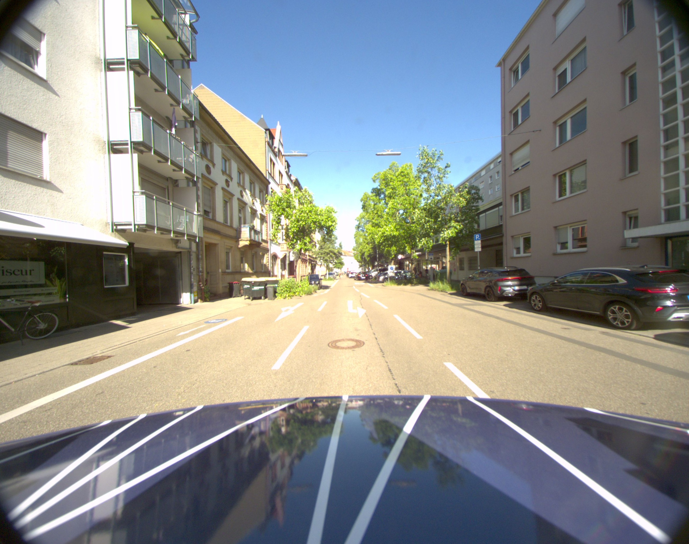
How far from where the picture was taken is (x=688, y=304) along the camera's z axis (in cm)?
500

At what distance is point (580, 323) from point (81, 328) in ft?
49.4

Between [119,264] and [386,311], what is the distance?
10.1m

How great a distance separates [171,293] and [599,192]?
2052 cm

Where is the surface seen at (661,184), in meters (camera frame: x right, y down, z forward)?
(11.01, -3.13, 8.43)

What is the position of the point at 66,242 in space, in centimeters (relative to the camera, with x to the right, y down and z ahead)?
(-665, -75, 575)

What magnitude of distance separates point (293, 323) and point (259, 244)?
43.7ft

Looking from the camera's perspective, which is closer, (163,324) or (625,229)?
(163,324)

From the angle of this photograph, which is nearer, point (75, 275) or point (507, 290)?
point (75, 275)

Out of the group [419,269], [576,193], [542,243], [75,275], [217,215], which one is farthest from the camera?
[419,269]

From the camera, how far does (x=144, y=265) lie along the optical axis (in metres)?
12.4

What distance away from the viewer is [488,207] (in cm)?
2204

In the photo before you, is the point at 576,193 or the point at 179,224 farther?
the point at 576,193

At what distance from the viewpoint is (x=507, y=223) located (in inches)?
650

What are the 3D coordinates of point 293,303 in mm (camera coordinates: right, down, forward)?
(-2926, 1632, 13590)

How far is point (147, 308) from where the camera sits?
12154 mm

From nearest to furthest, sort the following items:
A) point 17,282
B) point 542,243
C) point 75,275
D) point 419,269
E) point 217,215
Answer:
point 17,282, point 75,275, point 542,243, point 217,215, point 419,269

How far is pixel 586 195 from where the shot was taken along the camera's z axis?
11.0 meters

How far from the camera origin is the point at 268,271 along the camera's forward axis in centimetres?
2462

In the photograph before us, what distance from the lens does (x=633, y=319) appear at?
5.60 meters

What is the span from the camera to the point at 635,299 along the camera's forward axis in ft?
17.9

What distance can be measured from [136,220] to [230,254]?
9168 mm

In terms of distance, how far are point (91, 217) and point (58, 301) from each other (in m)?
2.74
